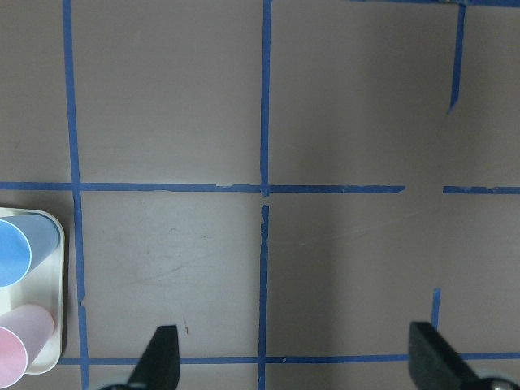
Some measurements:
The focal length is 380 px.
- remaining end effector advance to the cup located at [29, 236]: 0.244 m.
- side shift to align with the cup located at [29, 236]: 0.266 m left.
